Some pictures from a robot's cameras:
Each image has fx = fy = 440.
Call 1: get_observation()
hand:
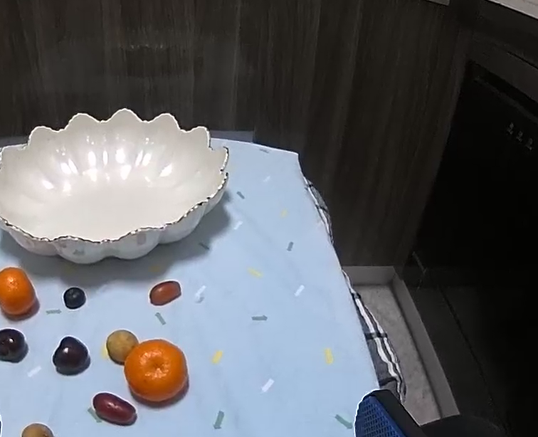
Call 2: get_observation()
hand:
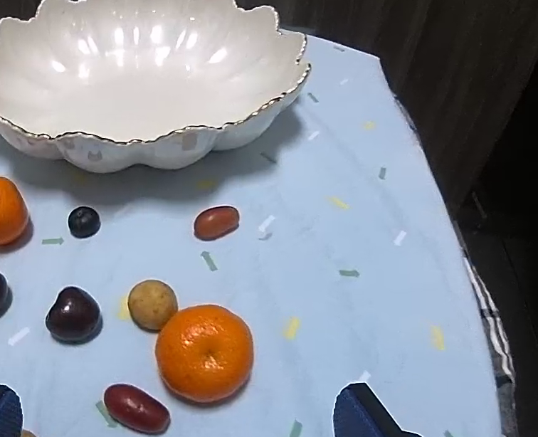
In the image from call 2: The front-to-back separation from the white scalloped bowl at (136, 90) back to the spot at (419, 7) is 10.0 in.
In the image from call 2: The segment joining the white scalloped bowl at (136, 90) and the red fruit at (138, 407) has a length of 11.4 in.
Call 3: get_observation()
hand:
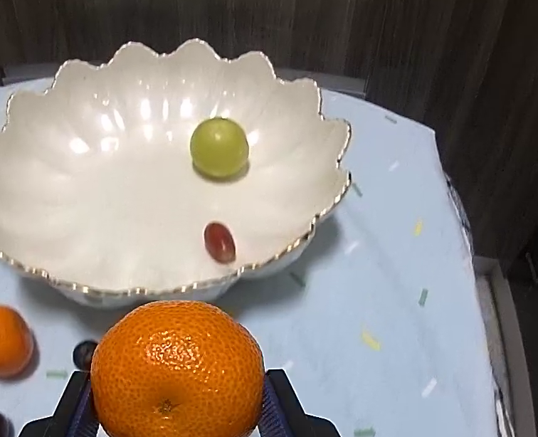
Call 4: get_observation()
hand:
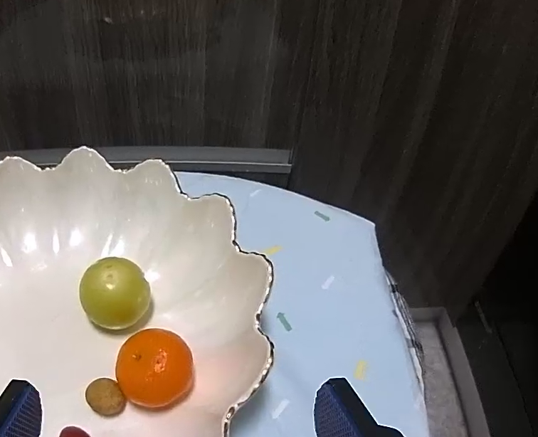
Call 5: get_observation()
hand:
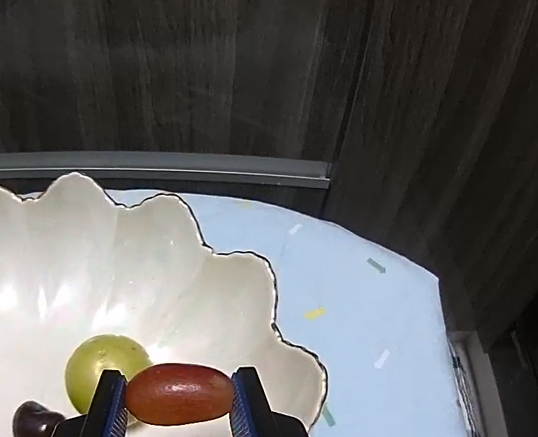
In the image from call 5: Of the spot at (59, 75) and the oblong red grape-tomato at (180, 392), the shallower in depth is the oblong red grape-tomato at (180, 392).
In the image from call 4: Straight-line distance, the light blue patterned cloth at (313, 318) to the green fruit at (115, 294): 5.7 in.
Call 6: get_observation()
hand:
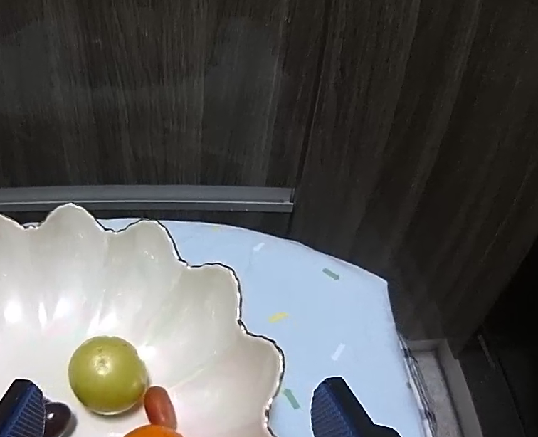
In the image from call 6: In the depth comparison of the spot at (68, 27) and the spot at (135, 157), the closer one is the spot at (68, 27).
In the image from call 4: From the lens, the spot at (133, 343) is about 9.3 in away.
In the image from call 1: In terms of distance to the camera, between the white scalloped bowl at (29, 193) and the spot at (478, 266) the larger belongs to the spot at (478, 266).
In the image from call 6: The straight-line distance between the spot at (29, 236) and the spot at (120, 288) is 3.0 in.
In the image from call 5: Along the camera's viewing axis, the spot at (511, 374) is 25.7 in out.
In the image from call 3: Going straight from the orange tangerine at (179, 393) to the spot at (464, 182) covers 29.7 in.
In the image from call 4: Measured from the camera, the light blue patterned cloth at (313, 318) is 12.4 in away.
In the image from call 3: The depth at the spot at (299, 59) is 23.9 in.
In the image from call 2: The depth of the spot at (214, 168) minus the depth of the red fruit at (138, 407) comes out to 5.6 in.
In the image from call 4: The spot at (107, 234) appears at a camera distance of 12.7 in.
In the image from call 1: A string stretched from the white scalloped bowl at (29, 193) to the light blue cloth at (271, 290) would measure 12.6 in.
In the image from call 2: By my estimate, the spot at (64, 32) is 15.2 in from the camera.
